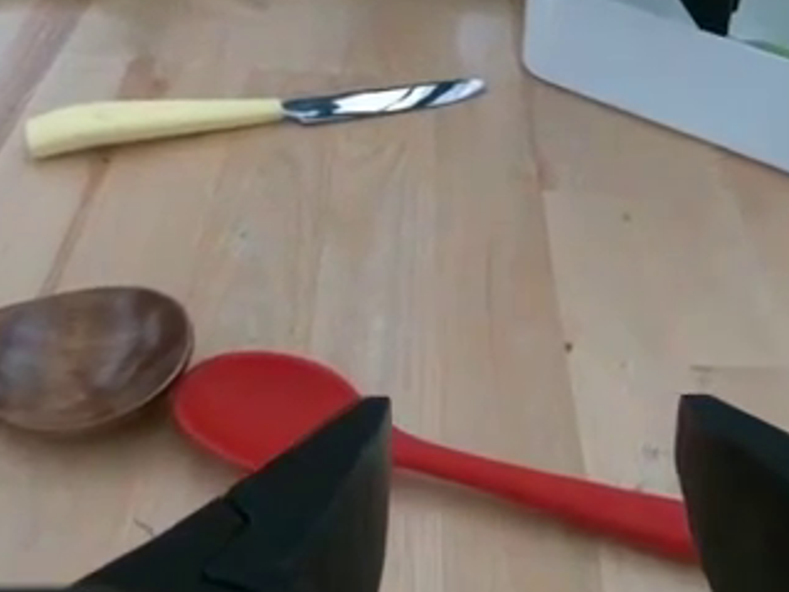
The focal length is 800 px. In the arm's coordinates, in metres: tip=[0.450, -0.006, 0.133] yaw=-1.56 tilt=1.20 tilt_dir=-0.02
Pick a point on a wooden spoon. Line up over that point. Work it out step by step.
Wooden spoon: at (35, 346)
Spot straight below the gripper: below the picture
Offset right in the picture ~ -0.136 m
Offset up in the picture ~ 0.106 m
Picture right, in the arm's axes = (cos(yaw), sin(yaw)) = (cos(-1.56), sin(-1.56)) = (0.011, -1.000)
Picture up, in the arm's axes = (-sin(yaw), cos(yaw)) = (1.000, 0.011)
Move = offset right * picture right + offset up * picture up = -0.136 * (0.011, -1.000) + 0.106 * (1.000, 0.011) = (0.105, 0.137) m
Goal = tip + move = (0.450, -0.006) + (0.105, 0.137) = (0.555, 0.131) m
Length of the move = sqrt(0.105**2 + 0.137**2) = 0.173 m
Already lined up (within 0.02 m)? 0.173 >= 0.02, so no
